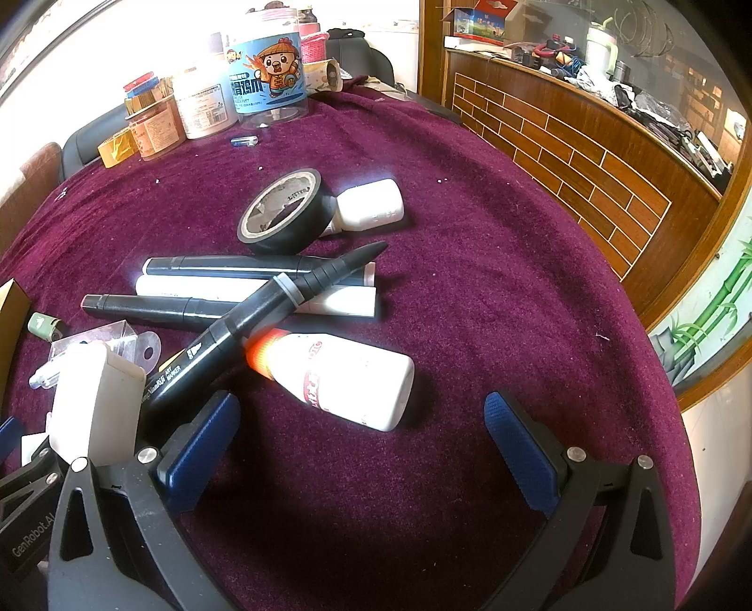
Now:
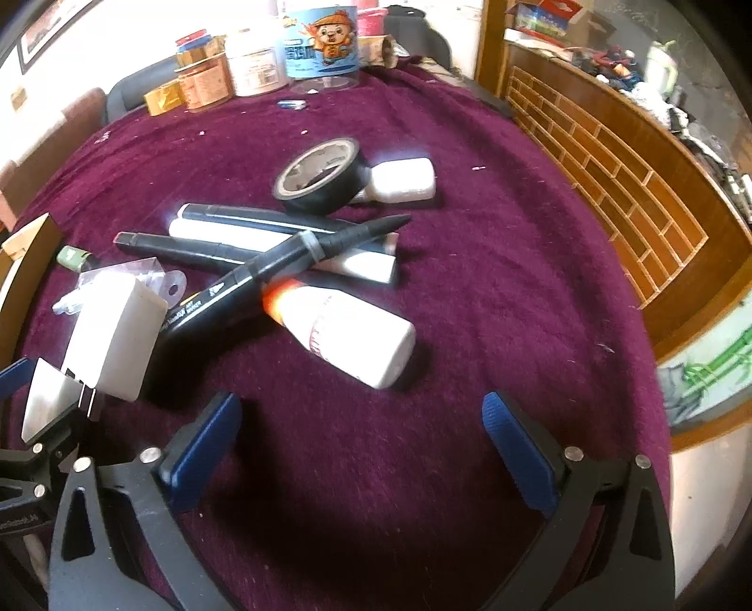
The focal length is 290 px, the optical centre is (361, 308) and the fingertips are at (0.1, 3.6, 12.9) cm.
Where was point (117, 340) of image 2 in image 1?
[99, 418]
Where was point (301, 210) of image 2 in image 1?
[271, 251]
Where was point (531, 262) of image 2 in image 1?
[512, 268]
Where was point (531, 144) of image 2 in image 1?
[488, 147]
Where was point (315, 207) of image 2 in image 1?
[284, 246]
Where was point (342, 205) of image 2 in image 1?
[312, 240]
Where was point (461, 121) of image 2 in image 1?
[417, 135]
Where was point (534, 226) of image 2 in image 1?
[508, 230]
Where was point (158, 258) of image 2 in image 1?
[128, 320]
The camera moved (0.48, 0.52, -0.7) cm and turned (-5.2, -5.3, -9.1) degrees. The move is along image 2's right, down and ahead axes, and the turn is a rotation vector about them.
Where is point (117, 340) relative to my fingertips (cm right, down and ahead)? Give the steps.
Match in image 1: (99, 418)
Lens distortion: too large to triangulate
Depth ≈ 7.8 cm
Right of the camera ≈ -9.0 cm
Down from the camera ≈ 1.2 cm
From the fingertips = (right, down, depth) - fingertips = (-9.0, 1.2, 7.8) - (0.1, 3.6, 12.9) = (-9.1, -2.4, -5.1) cm
Between the fingers? no
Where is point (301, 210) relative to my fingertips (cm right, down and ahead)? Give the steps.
Match in image 1: (271, 251)
Lens distortion: small
Corrected for the turn = (271, 251) rotated by (5.2, 5.3, 9.1) degrees = (310, 213)
Parallax in x = 310 - 301 = 9 px, too small to triangulate
Depth ≈ 14.6 cm
Right of the camera ≈ -3.2 cm
Down from the camera ≈ -5.2 cm
From the fingertips = (right, down, depth) - fingertips = (-3.2, -5.2, 14.6) - (0.1, 3.6, 12.9) = (-3.3, -8.8, 1.7) cm
Between the fingers? no
